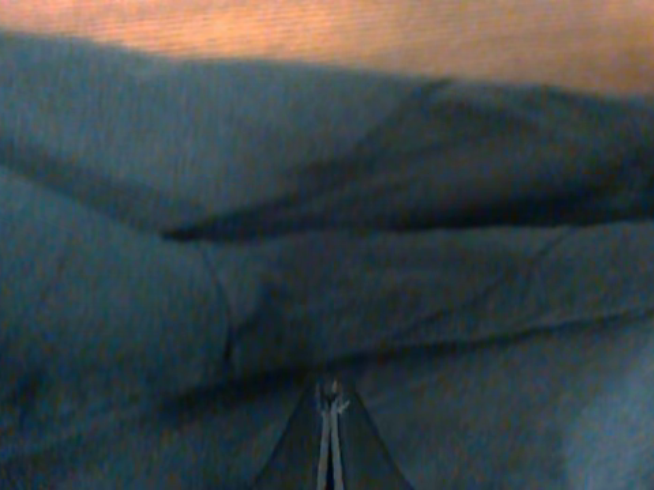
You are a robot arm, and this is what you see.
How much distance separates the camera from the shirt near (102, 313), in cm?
Estimated at 10.3 centimeters.
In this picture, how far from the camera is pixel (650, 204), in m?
Pixel (650, 204) sits about 0.149 meters away.
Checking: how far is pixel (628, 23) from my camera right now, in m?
That's 0.195 meters.
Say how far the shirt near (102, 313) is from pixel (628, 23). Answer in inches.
Estimated: 9.4 inches.
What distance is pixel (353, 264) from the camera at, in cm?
Approximately 12.1 centimeters.
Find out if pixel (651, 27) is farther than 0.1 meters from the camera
yep
